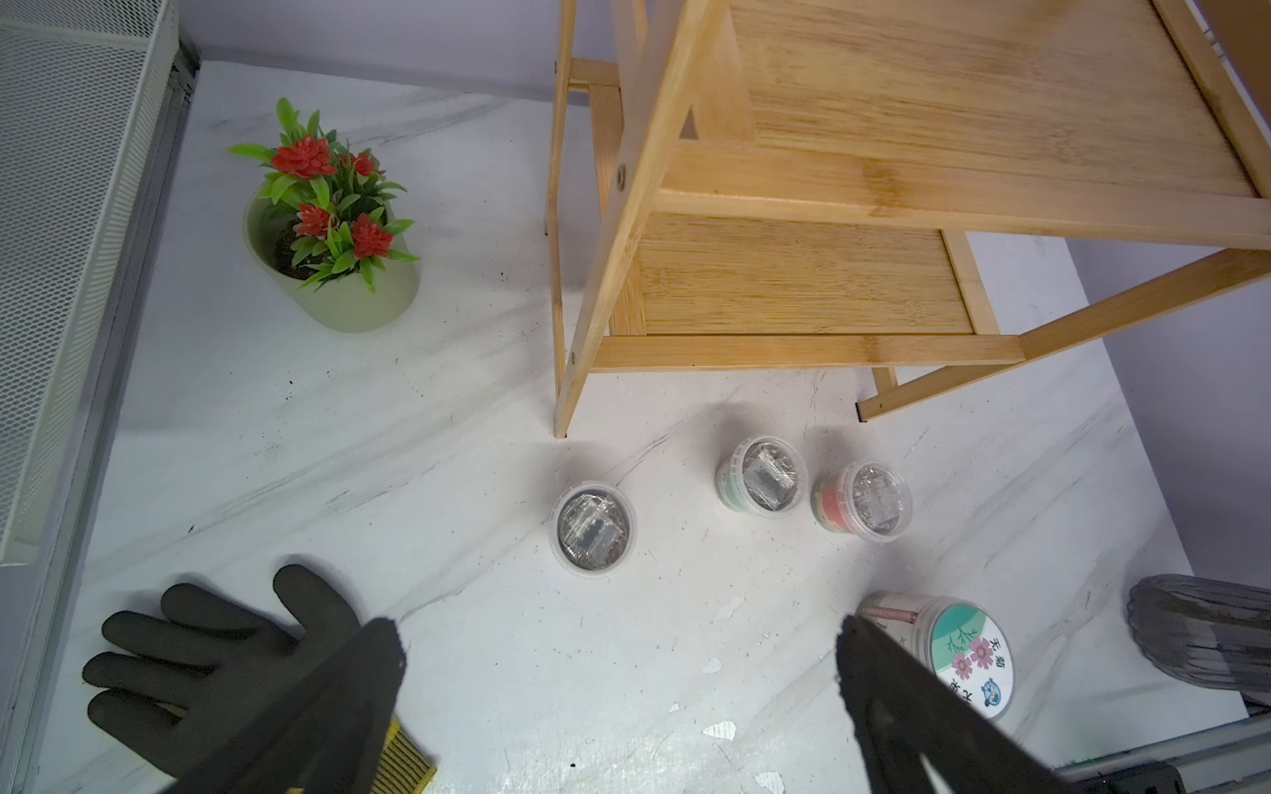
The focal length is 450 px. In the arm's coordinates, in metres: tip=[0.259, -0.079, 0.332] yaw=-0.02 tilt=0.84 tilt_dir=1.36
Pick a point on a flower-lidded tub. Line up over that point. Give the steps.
Flower-lidded tub: pixel (950, 635)
Going straight down, the gripper lands at: (547, 586)
Error right in the picture ≈ 0.319 m
Error up in the picture ≈ -0.034 m
Picture right, in the arm's axes = (cos(yaw), sin(yaw)) = (cos(-0.02), sin(-0.02)) = (1.000, -0.020)
Picture up, in the arm's axes = (-sin(yaw), cos(yaw)) = (0.020, 1.000)
Move = error right * picture right + error up * picture up = 0.319 * (1.000, -0.020) + (-0.034) * (0.020, 1.000) = (0.318, -0.040) m
Goal = tip + move = (0.259, -0.079) + (0.318, -0.040) = (0.577, -0.119) m
Length of the move = sqrt(0.318^2 + (-0.040)^2) = 0.321 m
Lined up before the move (within 0.02 m)? 0.321 >= 0.02, so no
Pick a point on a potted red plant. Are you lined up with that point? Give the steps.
Potted red plant: pixel (324, 229)
Going straight down, the gripper lands at: (547, 586)
Error right in the picture ≈ -0.173 m
Error up in the picture ≈ 0.222 m
Picture right, in the arm's axes = (cos(yaw), sin(yaw)) = (cos(-0.02), sin(-0.02)) = (1.000, -0.020)
Picture up, in the arm's axes = (-sin(yaw), cos(yaw)) = (0.020, 1.000)
Move = error right * picture right + error up * picture up = -0.173 * (1.000, -0.020) + 0.222 * (0.020, 1.000) = (-0.169, 0.225) m
Goal = tip + move = (0.259, -0.079) + (-0.169, 0.225) = (0.090, 0.146) m
Length of the move = sqrt((-0.169)^2 + 0.225^2) = 0.281 m
Lined up (within 0.02 m)? 0.281 >= 0.02, so no
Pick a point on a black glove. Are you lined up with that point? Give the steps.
Black glove: pixel (218, 663)
Going straight down, the gripper lands at: (547, 586)
Error right in the picture ≈ -0.224 m
Error up in the picture ≈ -0.043 m
Picture right, in the arm's axes = (cos(yaw), sin(yaw)) = (cos(-0.02), sin(-0.02)) = (1.000, -0.020)
Picture up, in the arm's axes = (-sin(yaw), cos(yaw)) = (0.020, 1.000)
Move = error right * picture right + error up * picture up = -0.224 * (1.000, -0.020) + (-0.043) * (0.020, 1.000) = (-0.225, -0.039) m
Goal = tip + move = (0.259, -0.079) + (-0.225, -0.039) = (0.034, -0.118) m
Length of the move = sqrt((-0.225)^2 + (-0.039)^2) = 0.228 m
Lined up (within 0.02 m)? 0.228 >= 0.02, so no
